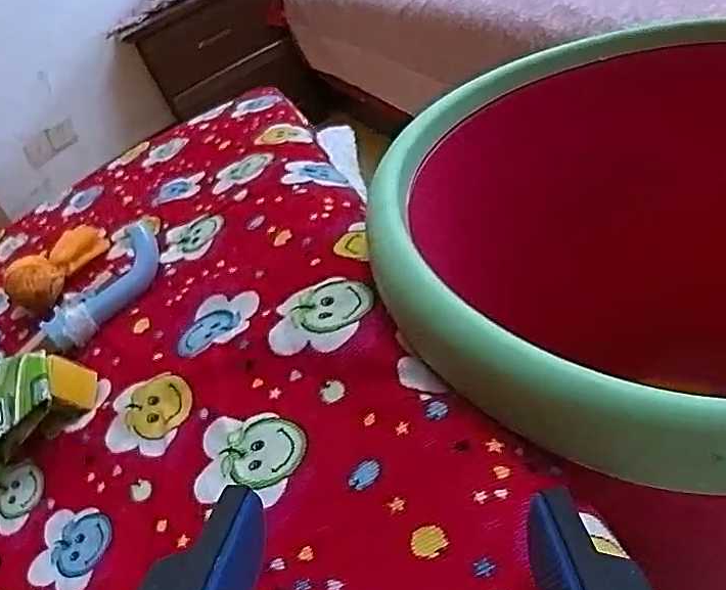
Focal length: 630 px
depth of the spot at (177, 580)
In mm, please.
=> 87
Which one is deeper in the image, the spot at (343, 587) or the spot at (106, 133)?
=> spot at (106, 133)
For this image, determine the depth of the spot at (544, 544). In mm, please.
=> 100
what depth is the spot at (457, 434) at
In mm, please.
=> 164
